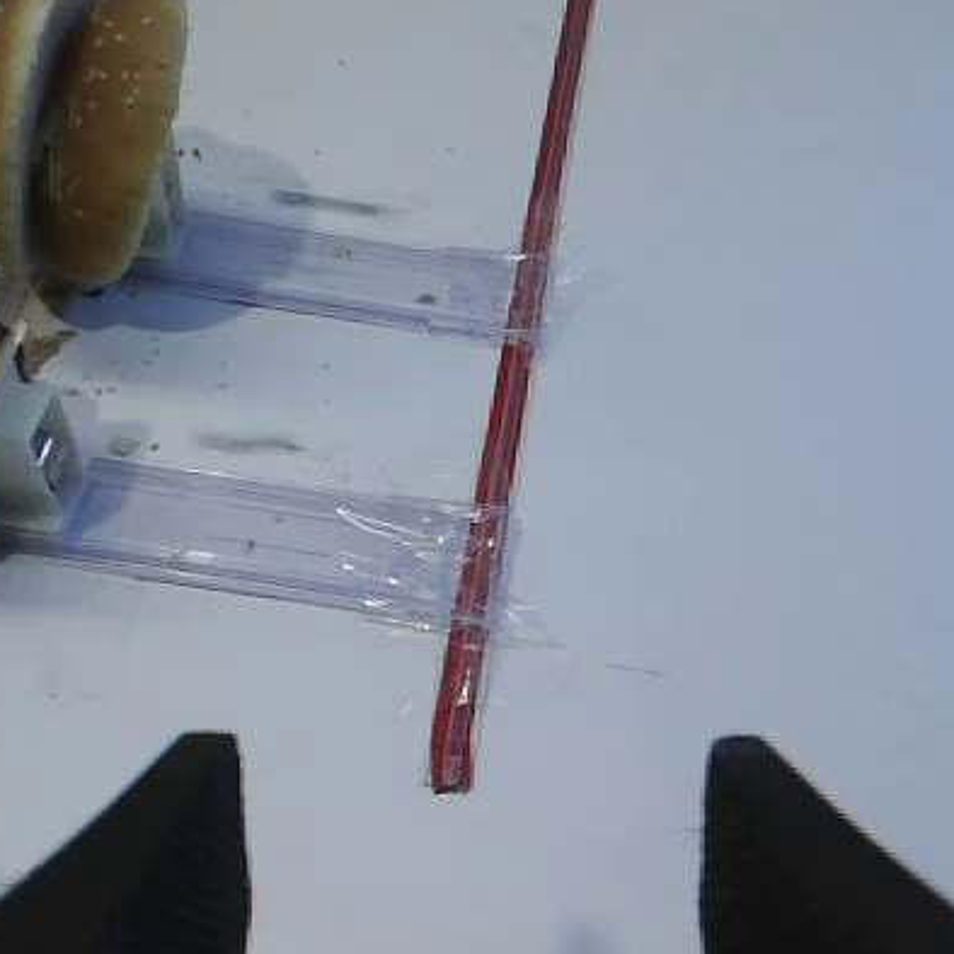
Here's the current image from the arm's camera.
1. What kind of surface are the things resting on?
A flat, pale, whitish surface
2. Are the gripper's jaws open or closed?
Open
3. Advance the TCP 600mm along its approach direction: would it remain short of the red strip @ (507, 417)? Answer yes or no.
no
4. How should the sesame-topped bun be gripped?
Grip it gently so that the soft bread isn't squashed.
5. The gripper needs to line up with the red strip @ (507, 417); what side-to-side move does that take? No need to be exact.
right 12mm
